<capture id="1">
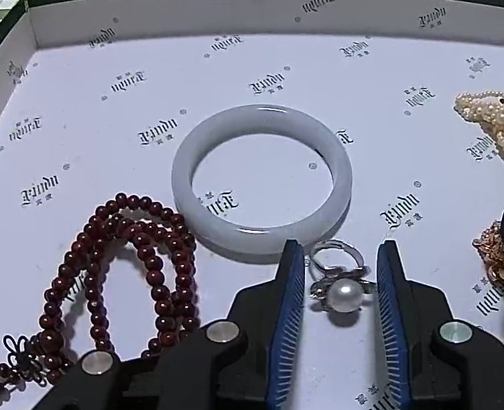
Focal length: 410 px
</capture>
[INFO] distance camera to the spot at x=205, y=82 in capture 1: 7.8 in
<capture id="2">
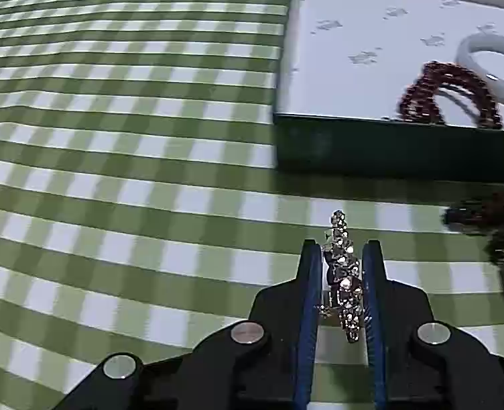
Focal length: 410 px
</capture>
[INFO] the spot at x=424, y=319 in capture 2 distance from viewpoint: 3.2 in
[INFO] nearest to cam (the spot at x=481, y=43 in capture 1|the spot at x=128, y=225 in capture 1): The spot at x=128, y=225 in capture 1
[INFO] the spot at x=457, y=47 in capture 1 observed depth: 8.6 in
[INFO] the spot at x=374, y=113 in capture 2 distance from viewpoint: 8.1 in
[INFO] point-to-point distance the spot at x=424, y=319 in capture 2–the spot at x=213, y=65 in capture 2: 7.9 in
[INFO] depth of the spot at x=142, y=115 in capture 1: 7.3 in
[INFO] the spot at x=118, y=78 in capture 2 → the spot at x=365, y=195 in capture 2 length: 6.4 in
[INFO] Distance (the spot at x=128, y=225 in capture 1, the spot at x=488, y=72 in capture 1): 8.3 in
